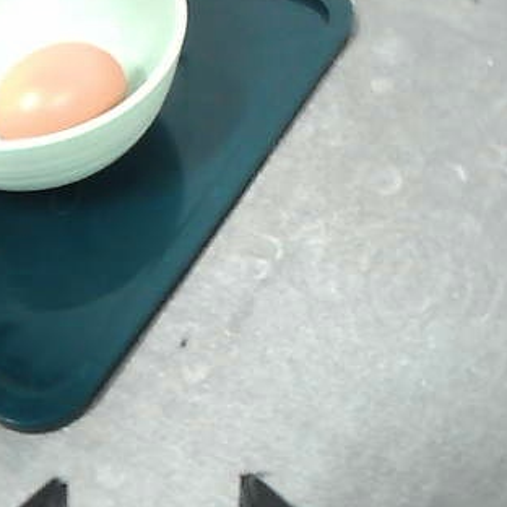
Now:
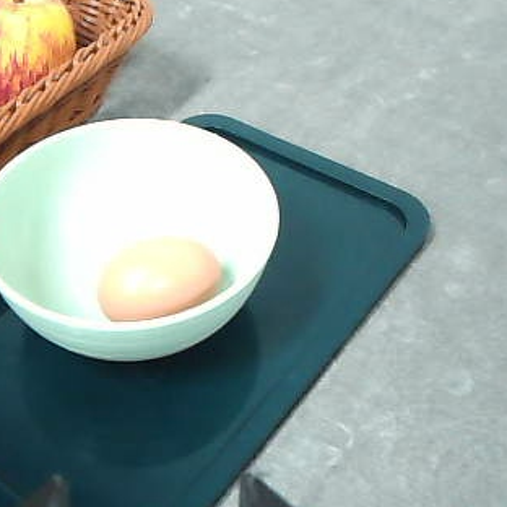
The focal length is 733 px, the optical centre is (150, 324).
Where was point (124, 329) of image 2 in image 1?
[24, 146]
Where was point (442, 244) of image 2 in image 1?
[368, 37]
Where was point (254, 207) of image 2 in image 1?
[156, 0]
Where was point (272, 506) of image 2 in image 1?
on the gripper
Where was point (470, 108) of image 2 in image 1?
out of view
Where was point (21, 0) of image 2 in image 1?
out of view
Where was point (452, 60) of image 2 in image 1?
out of view
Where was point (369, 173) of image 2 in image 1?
out of view
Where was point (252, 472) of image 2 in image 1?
[180, 293]
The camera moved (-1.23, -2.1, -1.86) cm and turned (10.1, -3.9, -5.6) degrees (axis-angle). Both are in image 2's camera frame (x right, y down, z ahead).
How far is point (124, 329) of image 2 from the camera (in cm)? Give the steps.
Match in image 1: (24, 146)
Lens distortion: small
With the camera's turn undone = (24, 146) rotated by (-10.1, 3.9, 5.6) degrees = (89, 271)
Disparity in y = 271 - 329 = -58 px
Pixels from centre = 271 - 324 = -53 px
Depth = (focal length · move down - pixels from centre · move ahead) / disparity = (733 · (-2.1) - (-53) · (-1.86)) / (-58) = (-1539.3 - 98.58) / (-58) = -1637.88 / (-58) = 28.2 cm
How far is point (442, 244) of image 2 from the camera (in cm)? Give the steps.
Match in image 1: (368, 37)
Lens distortion: small
With the camera's turn undone = (368, 37) rotated by (-10.1, 3.9, 5.6) degrees = (432, 197)
Disparity in y = 197 - 244 = -47 px
Pixels from centre = 197 - 324 = -127 px
Depth = (focal length · move down - pixels from centre · move ahead) / disparity = (733 · (-2.1) - (-127) · (-1.86)) / (-47) = (-1539.3 - 236.22) / (-47) = -1775.52 / (-47) = 37.8 cm
